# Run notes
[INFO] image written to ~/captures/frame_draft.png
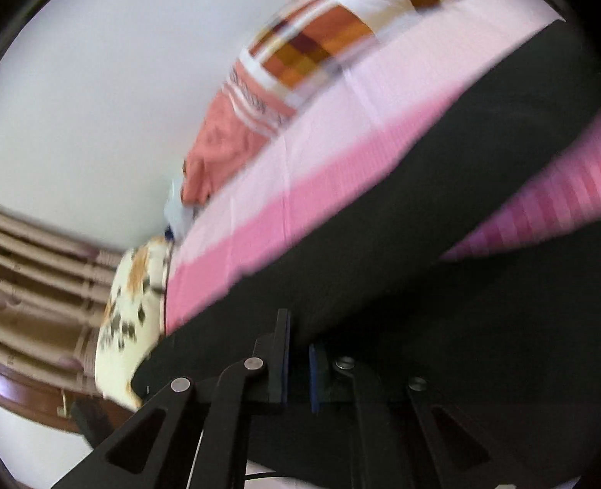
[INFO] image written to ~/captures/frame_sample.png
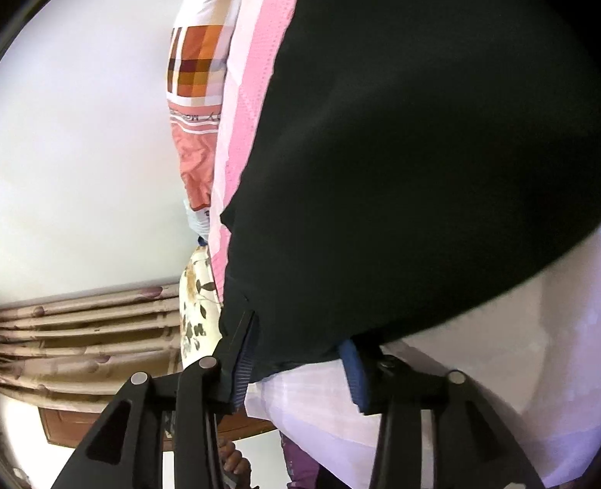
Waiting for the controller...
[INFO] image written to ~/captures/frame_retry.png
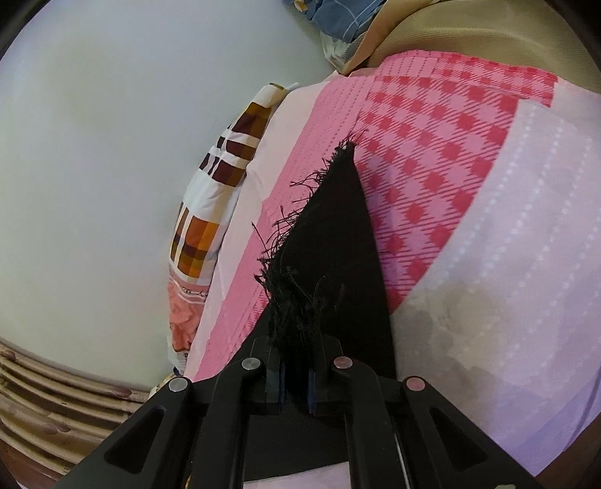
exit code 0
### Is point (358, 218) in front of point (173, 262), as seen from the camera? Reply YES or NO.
YES

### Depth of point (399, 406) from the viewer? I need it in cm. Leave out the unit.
6.2

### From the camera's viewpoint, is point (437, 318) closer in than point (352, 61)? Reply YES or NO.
YES

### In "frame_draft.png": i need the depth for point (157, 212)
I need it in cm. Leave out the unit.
76.7

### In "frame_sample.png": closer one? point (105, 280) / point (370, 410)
point (370, 410)

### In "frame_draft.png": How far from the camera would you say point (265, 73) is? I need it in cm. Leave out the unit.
30.3

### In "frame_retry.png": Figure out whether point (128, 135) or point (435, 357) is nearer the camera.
point (435, 357)

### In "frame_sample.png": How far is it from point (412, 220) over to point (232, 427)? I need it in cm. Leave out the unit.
142.9

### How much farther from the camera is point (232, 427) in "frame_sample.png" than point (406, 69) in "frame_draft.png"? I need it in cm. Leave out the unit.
76.4

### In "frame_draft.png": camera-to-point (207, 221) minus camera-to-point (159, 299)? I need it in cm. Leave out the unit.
-8.4

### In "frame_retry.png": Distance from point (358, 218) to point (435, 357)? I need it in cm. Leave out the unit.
10.2

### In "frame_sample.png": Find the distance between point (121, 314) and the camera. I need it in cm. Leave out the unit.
100.1

